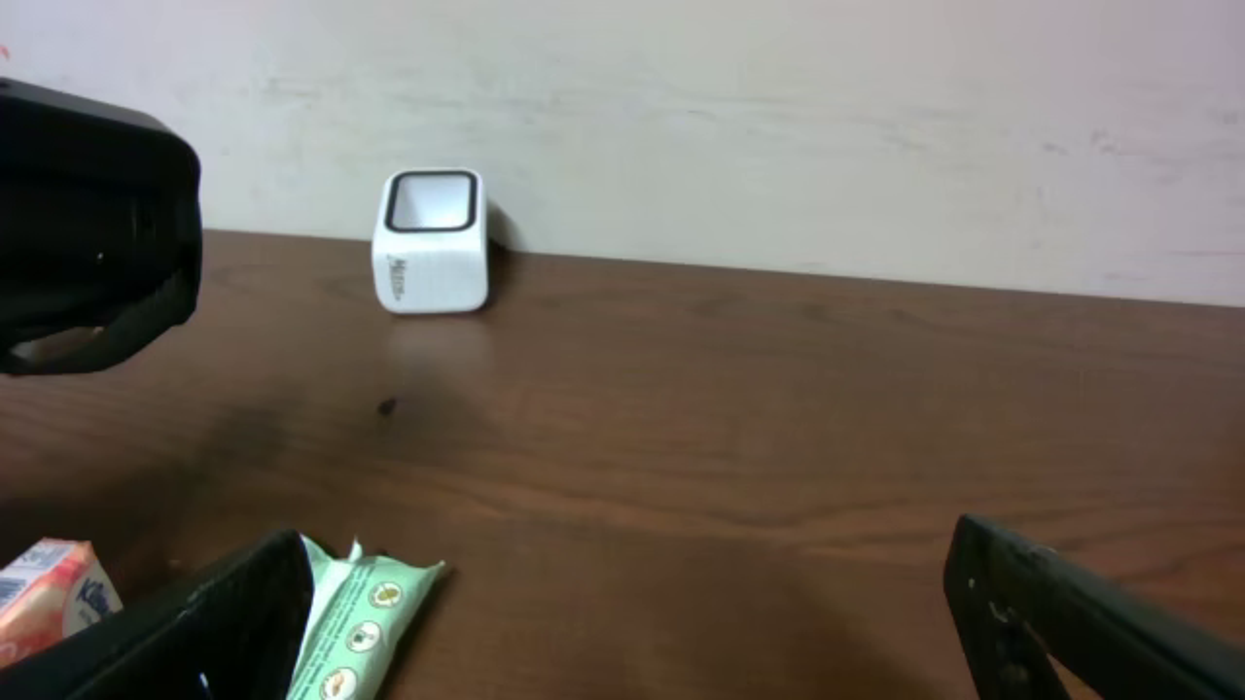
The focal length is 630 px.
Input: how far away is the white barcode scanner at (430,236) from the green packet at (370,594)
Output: 304 mm
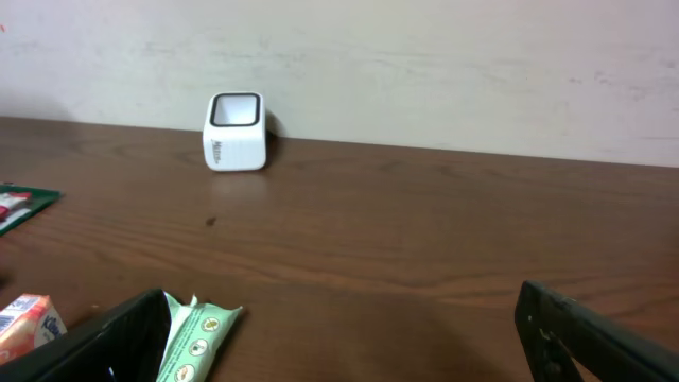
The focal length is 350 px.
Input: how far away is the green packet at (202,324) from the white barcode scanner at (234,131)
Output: 299 mm
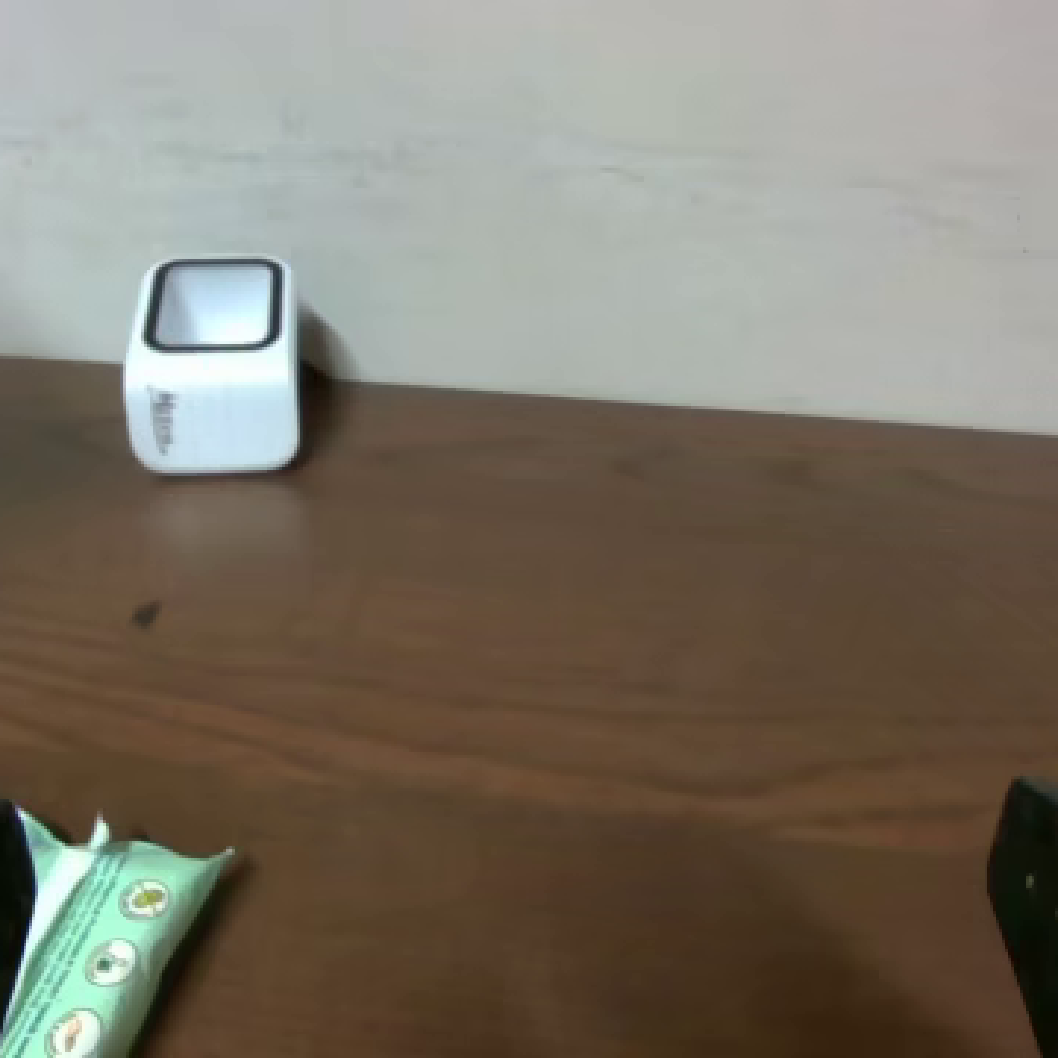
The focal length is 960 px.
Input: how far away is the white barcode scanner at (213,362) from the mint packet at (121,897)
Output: 299 mm
